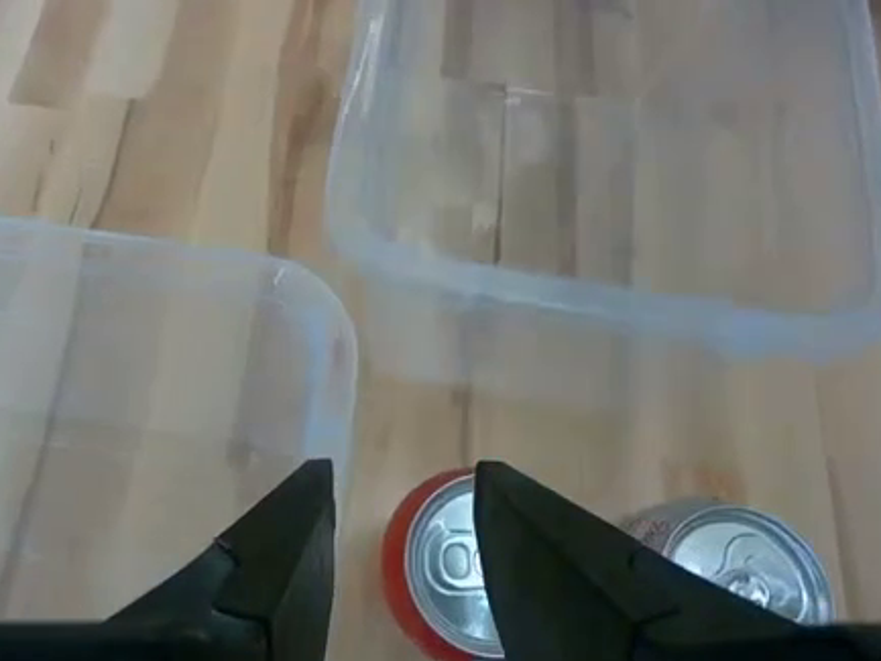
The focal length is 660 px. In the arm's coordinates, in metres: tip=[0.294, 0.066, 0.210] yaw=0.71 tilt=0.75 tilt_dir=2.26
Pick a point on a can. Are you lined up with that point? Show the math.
Can: pixel (434, 588)
Going straight down, the gripper lands at: (374, 568)
Gap right in the picture ~ 0.016 m
Gap up in the picture ~ -0.007 m
Picture right, in the arm's axes = (cos(yaw), sin(yaw)) = (cos(0.71), sin(0.71)) = (0.758, 0.652)
Picture up, in the arm's axes = (-sin(yaw), cos(yaw)) = (-0.652, 0.758)
Move = gap right * picture right + gap up * picture up = 0.016 * (0.758, 0.652) + (-0.007) * (-0.652, 0.758) = (0.017, 0.005) m
Target = tip + move = (0.294, 0.066) + (0.017, 0.005) = (0.311, 0.071) m
Distance to move = sqrt(0.017**2 + 0.005**2) = 0.018 m
Lined up (within 0.02 m)? 0.018 < 0.02, so yes
